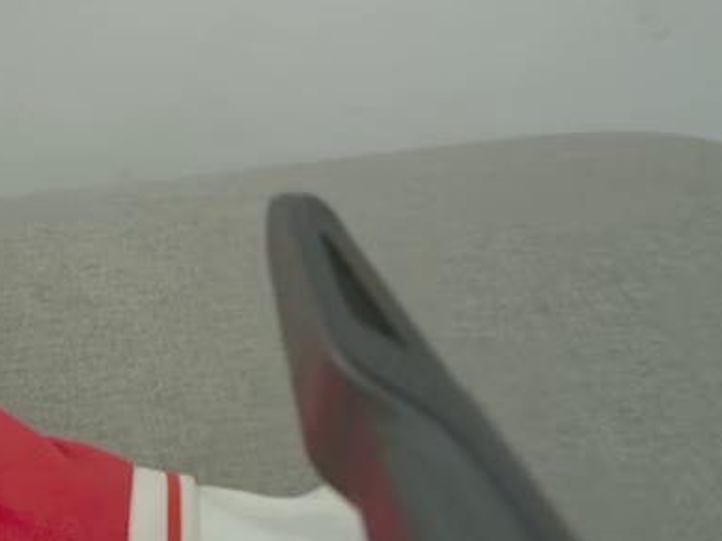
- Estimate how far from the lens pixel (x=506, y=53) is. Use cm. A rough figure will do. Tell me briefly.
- Around 65 cm.
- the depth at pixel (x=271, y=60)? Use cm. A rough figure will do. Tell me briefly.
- 60 cm or so.
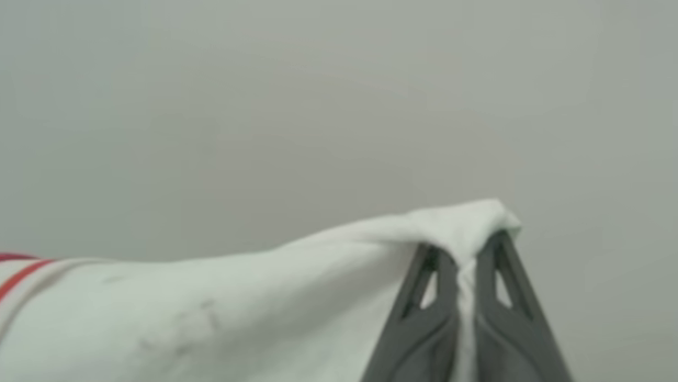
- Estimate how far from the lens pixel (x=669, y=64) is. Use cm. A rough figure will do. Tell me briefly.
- Around 42 cm.
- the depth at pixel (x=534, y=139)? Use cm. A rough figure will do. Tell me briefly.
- 50 cm or so.
